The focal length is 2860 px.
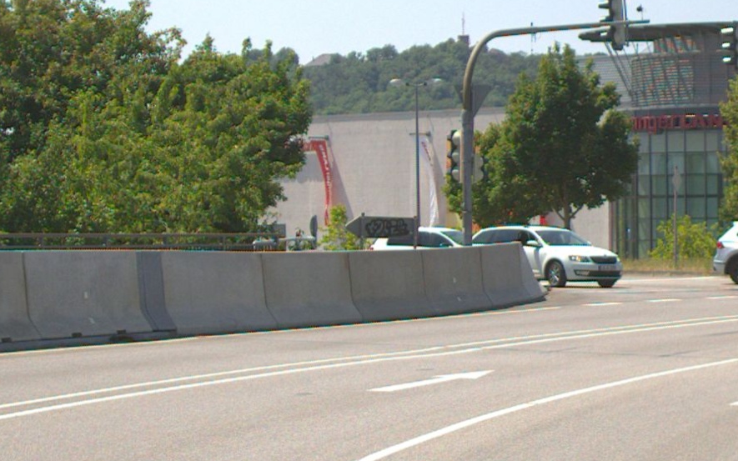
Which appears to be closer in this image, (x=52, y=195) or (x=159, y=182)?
(x=52, y=195)

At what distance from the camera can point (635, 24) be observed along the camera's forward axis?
67.6 m

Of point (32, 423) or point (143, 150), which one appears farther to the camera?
point (143, 150)

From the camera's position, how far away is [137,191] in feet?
174

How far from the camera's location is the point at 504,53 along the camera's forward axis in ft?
207

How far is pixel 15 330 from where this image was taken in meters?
34.6

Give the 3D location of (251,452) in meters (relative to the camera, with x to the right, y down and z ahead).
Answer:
(-0.84, 1.58, 20.48)

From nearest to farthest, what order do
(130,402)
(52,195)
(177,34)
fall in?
(130,402) < (52,195) < (177,34)

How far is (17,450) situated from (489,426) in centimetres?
492

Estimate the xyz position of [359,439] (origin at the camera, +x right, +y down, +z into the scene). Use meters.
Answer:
(-0.07, 1.59, 21.81)

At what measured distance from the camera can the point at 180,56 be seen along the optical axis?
59872 millimetres

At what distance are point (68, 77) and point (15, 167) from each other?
405 inches

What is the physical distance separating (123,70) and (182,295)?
20849 millimetres

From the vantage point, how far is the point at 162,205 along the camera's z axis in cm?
5220

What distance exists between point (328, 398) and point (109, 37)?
33593mm

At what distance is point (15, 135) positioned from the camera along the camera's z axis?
5769cm

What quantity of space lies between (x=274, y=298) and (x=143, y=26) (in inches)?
742

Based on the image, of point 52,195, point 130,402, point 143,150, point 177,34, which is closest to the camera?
point 130,402

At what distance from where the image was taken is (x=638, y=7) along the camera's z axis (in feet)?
226

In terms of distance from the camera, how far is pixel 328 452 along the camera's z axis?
67.4ft

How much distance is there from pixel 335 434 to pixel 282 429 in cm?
48

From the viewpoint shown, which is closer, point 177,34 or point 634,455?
point 634,455

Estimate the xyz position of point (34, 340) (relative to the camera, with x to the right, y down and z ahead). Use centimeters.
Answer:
(-411, 135, 3508)
